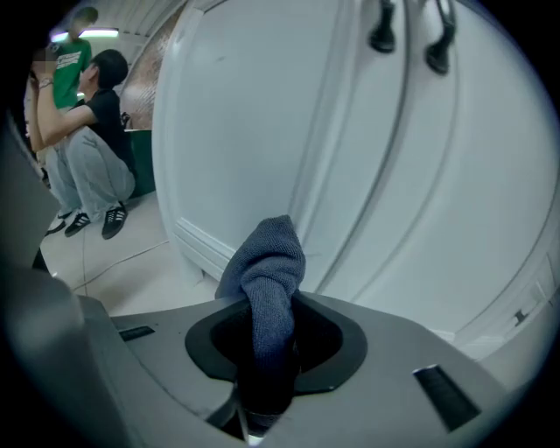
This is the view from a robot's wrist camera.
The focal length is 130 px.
How far is the cloth seen at (267, 271) from where the picture was taken? (Unit: m) No need to be exact.
0.09
the depth at the point at (171, 158)? (Unit: m) No need to be exact.
0.16
what depth is the point at (211, 121) at
(Unit: m) No need to be exact.
0.11
checking depth order, the point at (188, 126) or the point at (326, 243) nearer the camera?
point at (326, 243)
What distance separates the cloth seen at (267, 271) from the point at (171, 158)? (Unit: m) No need to be exact.
0.22
Find the distance between the door panel seen at (289, 114) and the camera. (Unit: m) No need to be exact.
0.08
